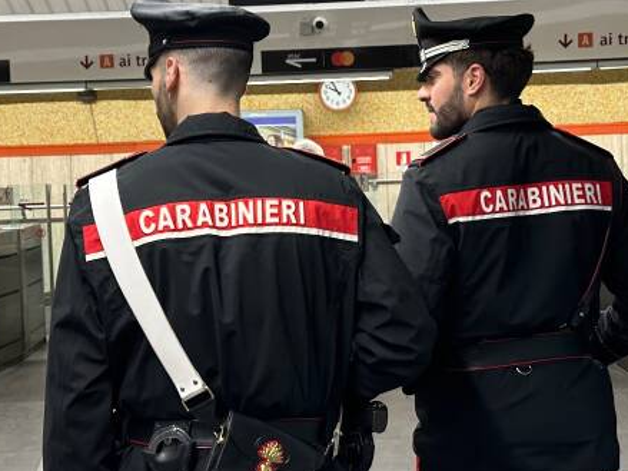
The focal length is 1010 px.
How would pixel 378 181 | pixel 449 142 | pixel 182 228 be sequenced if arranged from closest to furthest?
pixel 182 228 → pixel 449 142 → pixel 378 181

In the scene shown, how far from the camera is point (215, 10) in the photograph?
1.87 metres

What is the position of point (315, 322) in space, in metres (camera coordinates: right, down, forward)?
(0.00, 0.16, 1.84)

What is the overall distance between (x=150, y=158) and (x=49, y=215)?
8999 millimetres

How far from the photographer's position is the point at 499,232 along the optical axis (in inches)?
93.3

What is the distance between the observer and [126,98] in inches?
513

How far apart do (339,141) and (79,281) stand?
1091cm

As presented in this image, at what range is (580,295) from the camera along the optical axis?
243 cm

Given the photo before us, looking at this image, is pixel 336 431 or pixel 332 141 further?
pixel 332 141

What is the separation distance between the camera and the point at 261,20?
77.9 inches

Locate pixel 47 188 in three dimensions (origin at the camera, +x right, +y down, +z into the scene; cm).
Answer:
(-265, -47, 1006)

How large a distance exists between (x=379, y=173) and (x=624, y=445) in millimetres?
7294

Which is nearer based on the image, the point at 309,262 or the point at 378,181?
the point at 309,262

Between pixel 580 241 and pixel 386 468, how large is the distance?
123 inches

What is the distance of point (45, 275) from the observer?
34.4ft

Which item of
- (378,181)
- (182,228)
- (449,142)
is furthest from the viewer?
(378,181)

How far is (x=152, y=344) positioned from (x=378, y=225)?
1.61ft

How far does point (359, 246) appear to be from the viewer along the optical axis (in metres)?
1.90

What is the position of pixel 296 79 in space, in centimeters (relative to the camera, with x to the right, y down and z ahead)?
(-14, -127, 813)

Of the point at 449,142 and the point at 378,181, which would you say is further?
the point at 378,181

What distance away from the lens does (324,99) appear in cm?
1264

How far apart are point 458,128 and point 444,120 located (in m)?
0.04

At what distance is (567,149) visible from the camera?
2471mm
